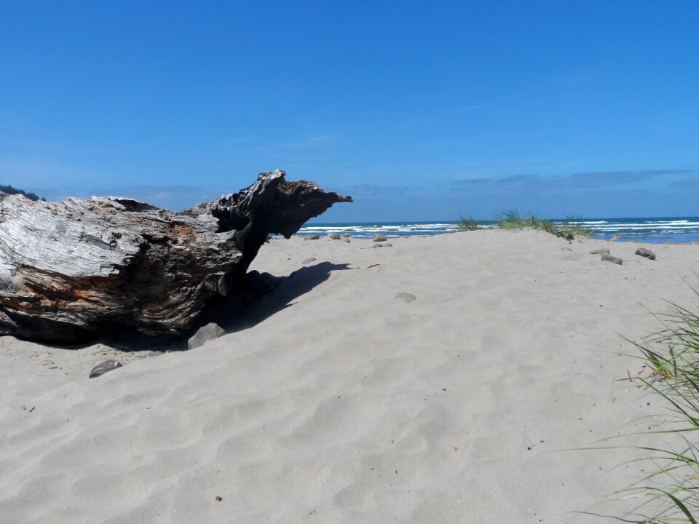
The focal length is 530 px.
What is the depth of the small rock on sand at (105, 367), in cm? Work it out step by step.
Edge pixels: (88, 377), (121, 363)
True size ~ 27.7 cm
Apparent size = sqrt((121 - 88)**2 + (377 - 363)**2) = 36 px
Depth = focal length * true size / apparent size = 530 * 27.7 / 36 = 407.8 cm
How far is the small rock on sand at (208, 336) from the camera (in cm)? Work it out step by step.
Edge pixels: (187, 347), (223, 329)
True size ~ 35.8 cm
Apparent size = sqrt((223 - 187)**2 + (347 - 329)**2) = 40 px
Depth = focal length * true size / apparent size = 530 * 35.8 / 40 = 474.4 cm
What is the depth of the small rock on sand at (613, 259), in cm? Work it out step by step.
Edge pixels: (600, 256), (623, 261)
True size ~ 35.4 cm
Apparent size = sqrt((623 - 600)**2 + (261 - 256)**2) = 24 px
Depth = focal length * true size / apparent size = 530 * 35.4 / 24 = 781.8 cm
